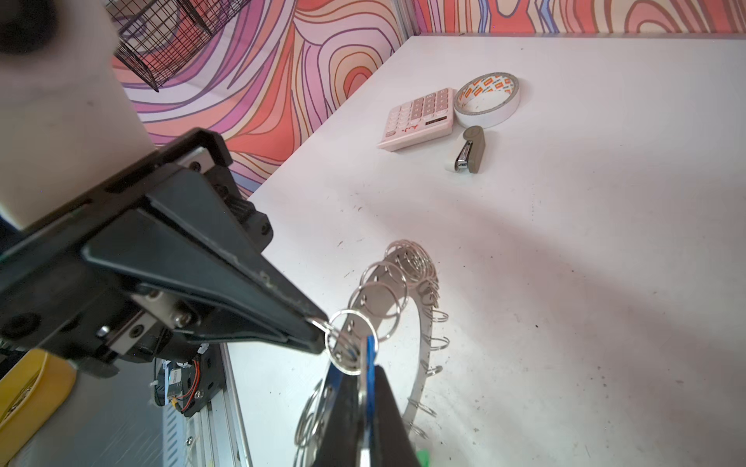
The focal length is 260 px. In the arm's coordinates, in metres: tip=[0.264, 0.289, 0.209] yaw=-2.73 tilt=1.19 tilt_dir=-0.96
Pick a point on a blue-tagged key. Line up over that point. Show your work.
Blue-tagged key: at (370, 381)
Going straight down, the gripper lands at: (452, 425)
Gap right in the picture ≈ 0.010 m, ignoring height (the point only appears left of the landing spot because of the viewpoint)
Gap up in the picture ≈ -0.002 m
Picture right, in the arm's axes = (cos(yaw), sin(yaw)) = (cos(-2.73), sin(-2.73)) = (-0.916, -0.400)
Picture up, in the arm's axes = (-sin(yaw), cos(yaw)) = (0.400, -0.916)
Move = gap right · picture right + gap up · picture up = 0.010 · (-0.916, -0.400) + (-0.002) · (0.400, -0.916) = (-0.010, -0.002) m
Goal = tip + move = (0.264, 0.289) + (-0.010, -0.002) = (0.254, 0.287) m
Length of the move = √((-0.010)² + (-0.002)²) = 0.010 m
Lined up before the move (within 0.02 m)? 0.010 < 0.02, so yes
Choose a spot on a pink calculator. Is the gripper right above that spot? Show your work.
Pink calculator: at (418, 117)
Going straight down, the gripper lands at: (452, 425)
Gap right in the picture ≈ 0.040 m, ignoring height (the point only appears left of the landing spot because of the viewpoint)
Gap up in the picture ≈ 0.399 m
Picture right, in the arm's axes = (cos(yaw), sin(yaw)) = (cos(-2.73), sin(-2.73)) = (-0.916, -0.400)
Picture up, in the arm's axes = (-sin(yaw), cos(yaw)) = (0.400, -0.916)
Move = gap right · picture right + gap up · picture up = 0.040 · (-0.916, -0.400) + 0.399 · (0.400, -0.916) = (0.123, -0.381) m
Goal = tip + move = (0.264, 0.289) + (0.123, -0.381) = (0.387, -0.092) m
Length of the move = √(0.123² + (-0.381)²) = 0.400 m
Lined up (within 0.02 m)? 0.400 ≥ 0.02, so no
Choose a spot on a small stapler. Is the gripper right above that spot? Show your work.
Small stapler: at (470, 147)
Going straight down, the gripper lands at: (452, 425)
Gap right in the picture ≈ 0.096 m
Gap up in the picture ≈ 0.289 m
Picture right, in the arm's axes = (cos(yaw), sin(yaw)) = (cos(-2.73), sin(-2.73)) = (-0.916, -0.400)
Picture up, in the arm's axes = (-sin(yaw), cos(yaw)) = (0.400, -0.916)
Move = gap right · picture right + gap up · picture up = 0.096 · (-0.916, -0.400) + 0.289 · (0.400, -0.916) = (0.028, -0.303) m
Goal = tip + move = (0.264, 0.289) + (0.028, -0.303) = (0.292, -0.014) m
Length of the move = √(0.028² + (-0.303)²) = 0.304 m
Lined up (within 0.02 m)? 0.304 ≥ 0.02, so no
